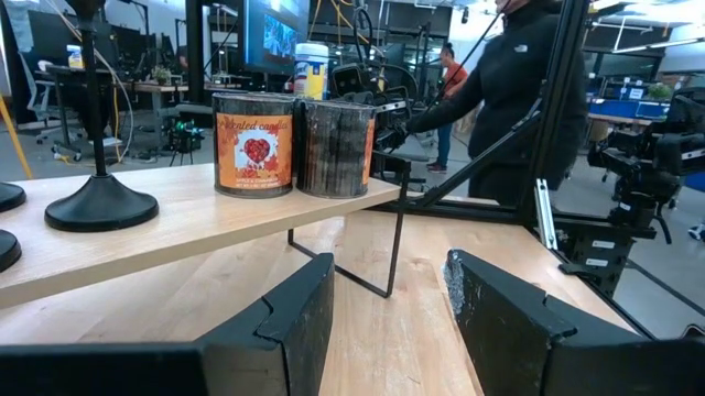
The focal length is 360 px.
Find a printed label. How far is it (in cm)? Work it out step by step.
Pixel: (253, 135)
Edge pixels: (218, 151), (291, 151)
Size in the image = 291 − 218 = 73 px
True size ≈ 6.5 cm
Depth = focal length × true size ÷ size in the image = 360 × 6.5 ÷ 73 = 32.1 cm
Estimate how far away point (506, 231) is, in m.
0.73
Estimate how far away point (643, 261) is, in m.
3.08
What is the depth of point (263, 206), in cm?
31.3
